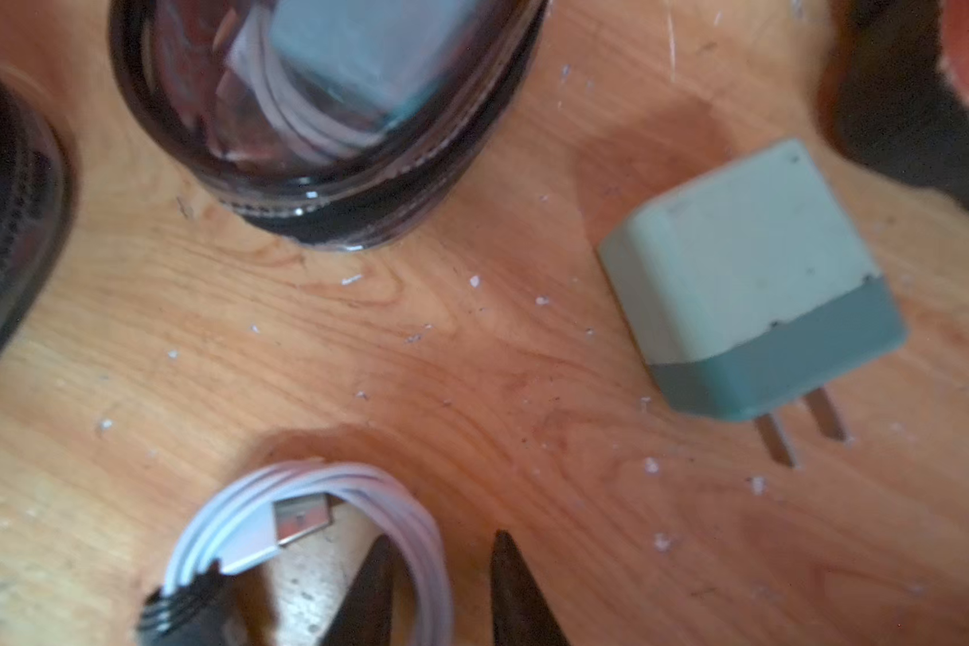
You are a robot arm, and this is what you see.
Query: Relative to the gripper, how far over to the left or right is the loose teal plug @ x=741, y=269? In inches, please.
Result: 2.7 in to the right
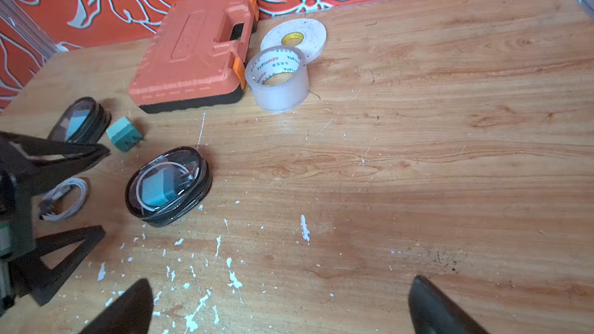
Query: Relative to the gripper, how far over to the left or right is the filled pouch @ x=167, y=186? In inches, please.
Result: 5.8 in to the left
